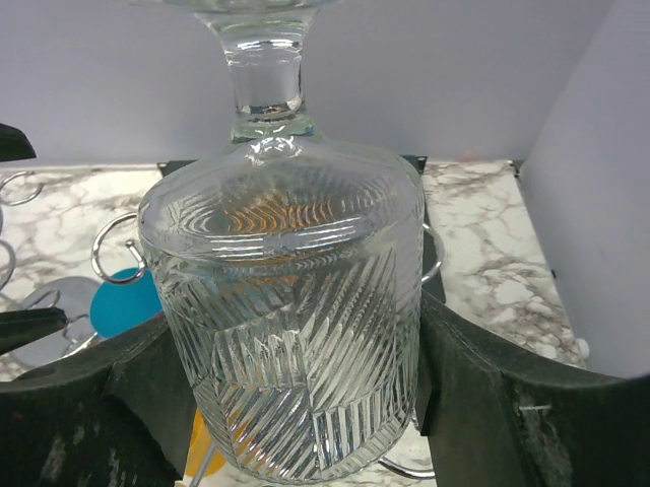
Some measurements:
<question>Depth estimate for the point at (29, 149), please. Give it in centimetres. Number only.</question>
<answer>18.8</answer>
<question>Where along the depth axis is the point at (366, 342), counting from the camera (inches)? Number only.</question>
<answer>3.2</answer>
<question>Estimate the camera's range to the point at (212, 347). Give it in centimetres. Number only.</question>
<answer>8.0</answer>
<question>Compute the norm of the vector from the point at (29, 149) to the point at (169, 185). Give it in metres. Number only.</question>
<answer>0.150</answer>
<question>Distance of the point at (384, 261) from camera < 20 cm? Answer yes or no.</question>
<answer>yes</answer>
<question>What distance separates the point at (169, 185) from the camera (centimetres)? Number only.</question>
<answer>8.8</answer>
